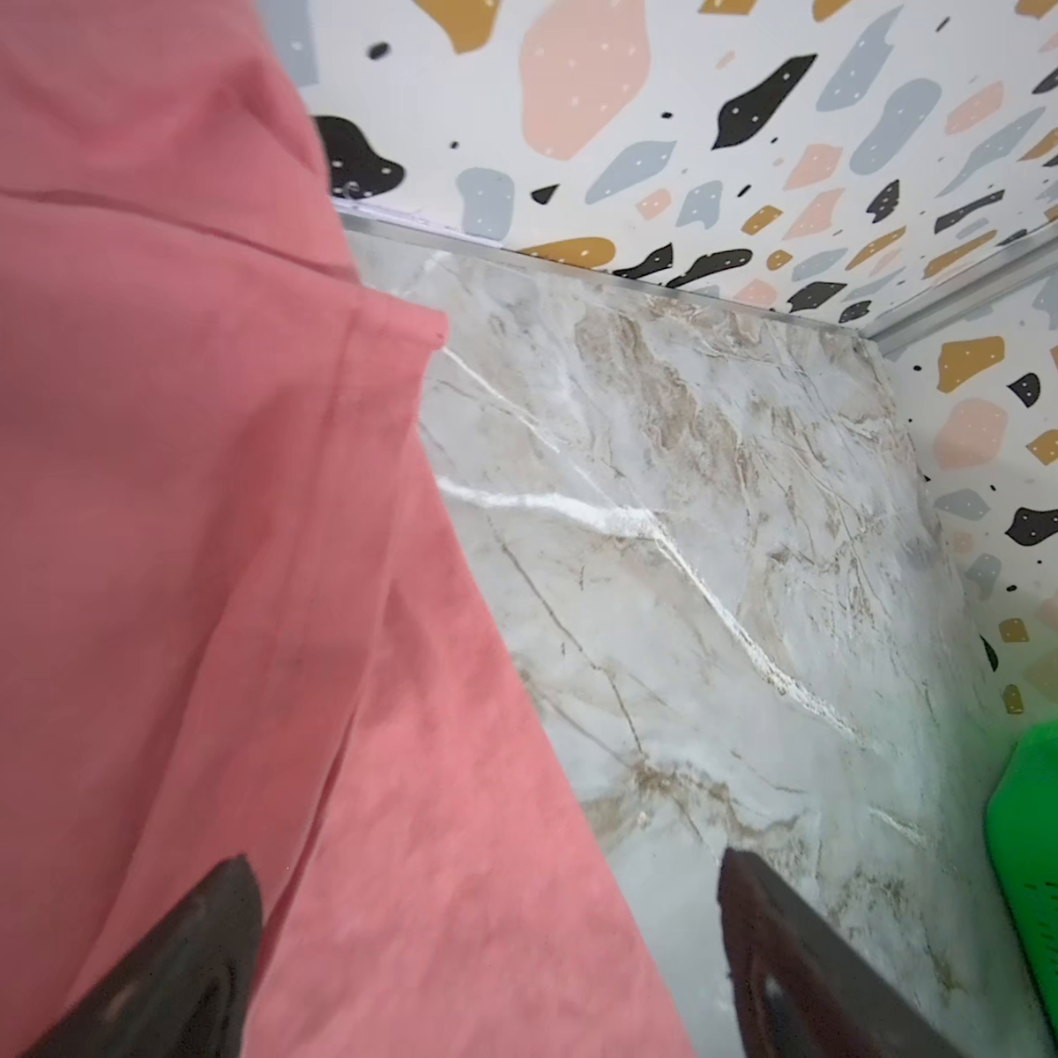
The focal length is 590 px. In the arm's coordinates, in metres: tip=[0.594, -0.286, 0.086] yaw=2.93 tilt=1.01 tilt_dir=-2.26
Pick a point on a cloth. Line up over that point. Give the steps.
Cloth: at (57, 541)
Spot straight below the gripper: (325, 872)
Offset right in the image: about -0.067 m
Offset up in the image: about 0.062 m
Image right, in the arm's axes = (cos(yaw), sin(yaw)) = (cos(2.93), sin(2.93)) = (-0.978, 0.210)
Image up, in the arm's axes = (-sin(yaw), cos(yaw)) = (-0.210, -0.978)
Move = offset right * image right + offset up * image up = -0.067 * (-0.978, 0.210) + 0.062 * (-0.210, -0.978) = (0.053, -0.075) m
New position = tip + move = (0.594, -0.286) + (0.053, -0.075) = (0.647, -0.361) m
Distance to move = sqrt(0.053^2 + (-0.075)^2) = 0.092 m
Lined up before moving (within 0.02 m)? 0.092 >= 0.02, so no
